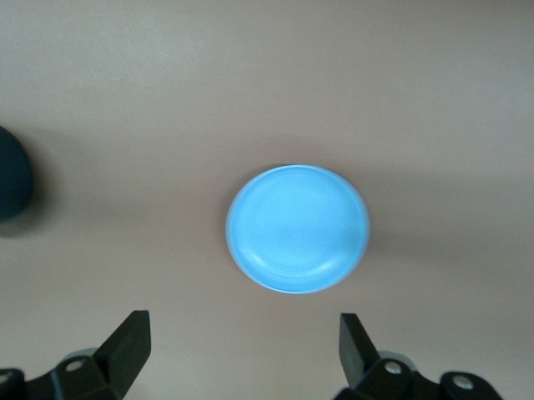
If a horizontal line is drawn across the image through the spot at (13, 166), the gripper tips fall below it.
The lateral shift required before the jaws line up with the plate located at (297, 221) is 5.5 centimetres to the right.
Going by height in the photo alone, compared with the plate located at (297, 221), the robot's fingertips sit lower.
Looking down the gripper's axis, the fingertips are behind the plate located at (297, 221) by 31.1 centimetres.
